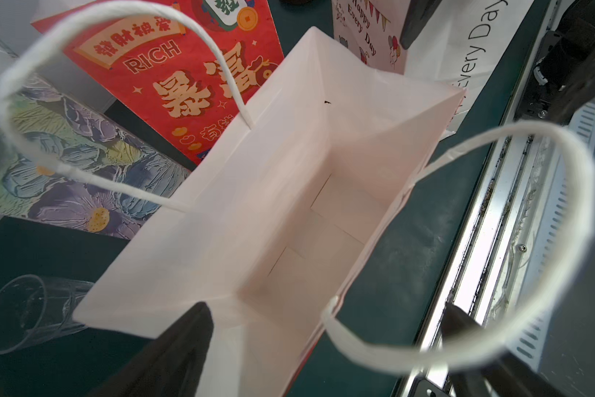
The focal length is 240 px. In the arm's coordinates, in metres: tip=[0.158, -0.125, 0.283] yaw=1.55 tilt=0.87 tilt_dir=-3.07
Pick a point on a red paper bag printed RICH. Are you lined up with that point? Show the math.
Red paper bag printed RICH: at (153, 64)
Spot straight below the gripper: (346, 295)
Gap right in the picture ≈ -0.204 m
Gap up in the picture ≈ 0.229 m
Picture right, in the arm's axes = (cos(yaw), sin(yaw)) = (cos(1.55), sin(1.55)) = (0.021, 1.000)
Picture up, in the arm's axes = (-sin(yaw), cos(yaw)) = (-1.000, 0.021)
Move = gap right * picture right + gap up * picture up = -0.204 * (0.021, 1.000) + 0.229 * (-1.000, 0.021) = (-0.233, -0.199) m
New position = tip + move = (0.158, -0.125) + (-0.233, -0.199) = (-0.075, -0.324) m
Distance to move = sqrt((-0.233)^2 + (-0.199)^2) = 0.306 m
Lined up (within 0.02 m)? 0.306 >= 0.02, so no
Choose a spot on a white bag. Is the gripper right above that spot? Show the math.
White bag: at (304, 244)
Spot straight below the gripper: (346, 295)
Gap right in the picture ≈ -0.062 m
Gap up in the picture ≈ 0.067 m
Picture right, in the arm's axes = (cos(yaw), sin(yaw)) = (cos(1.55), sin(1.55)) = (0.021, 1.000)
Picture up, in the arm's axes = (-sin(yaw), cos(yaw)) = (-1.000, 0.021)
Move = gap right * picture right + gap up * picture up = -0.062 * (0.021, 1.000) + 0.067 * (-1.000, 0.021) = (-0.068, -0.061) m
New position = tip + move = (0.158, -0.125) + (-0.068, -0.061) = (0.090, -0.186) m
Distance to move = sqrt((-0.068)^2 + (-0.061)^2) = 0.091 m
Lined up (within 0.02 m)? 0.091 >= 0.02, so no
